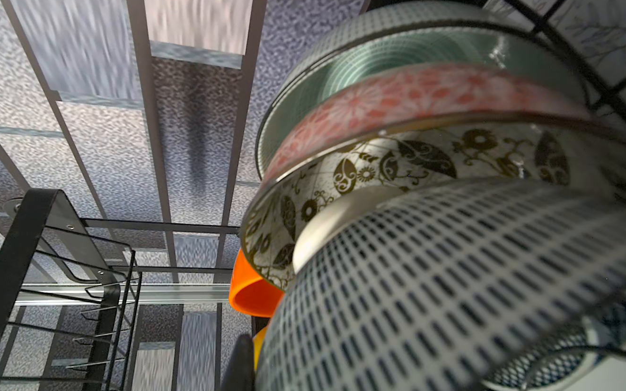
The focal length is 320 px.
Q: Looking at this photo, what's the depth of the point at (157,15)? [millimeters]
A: Depth: 227 millimeters.
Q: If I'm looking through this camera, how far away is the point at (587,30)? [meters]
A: That's 0.128 meters.
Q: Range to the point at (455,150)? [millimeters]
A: The camera is 141 millimeters from the point at (455,150).
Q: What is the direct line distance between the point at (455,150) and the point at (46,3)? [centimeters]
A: Around 29.2 centimeters.
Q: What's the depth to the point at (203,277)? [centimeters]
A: Maybe 74.0 centimeters.
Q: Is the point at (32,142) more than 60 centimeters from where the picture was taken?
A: No.
